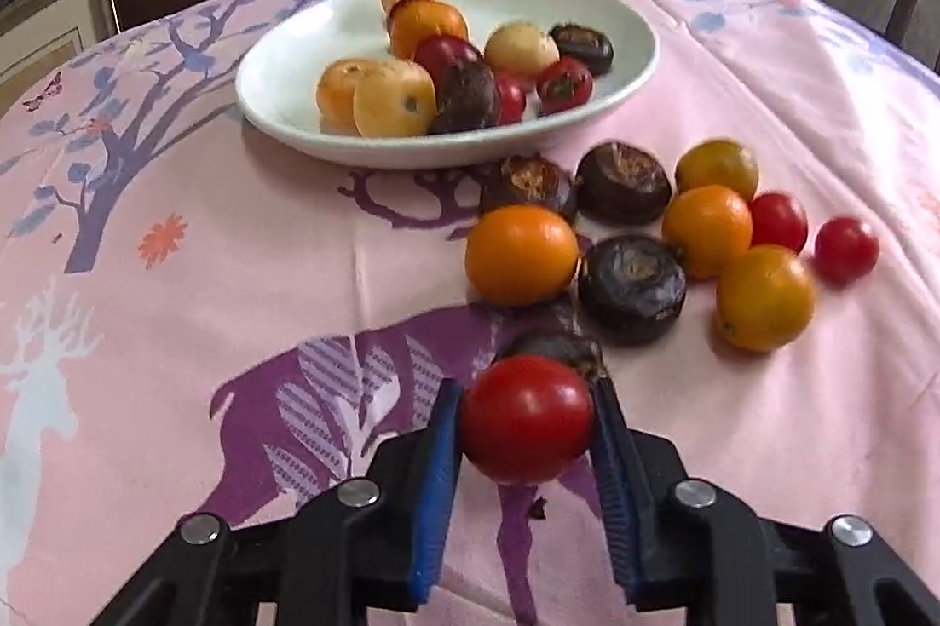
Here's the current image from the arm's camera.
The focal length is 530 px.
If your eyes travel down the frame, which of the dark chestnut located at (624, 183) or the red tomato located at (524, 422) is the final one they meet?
the red tomato
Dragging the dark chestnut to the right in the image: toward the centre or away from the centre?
away from the centre
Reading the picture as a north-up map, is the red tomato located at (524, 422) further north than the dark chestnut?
no
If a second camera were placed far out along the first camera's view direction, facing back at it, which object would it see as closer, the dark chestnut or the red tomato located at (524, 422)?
the dark chestnut
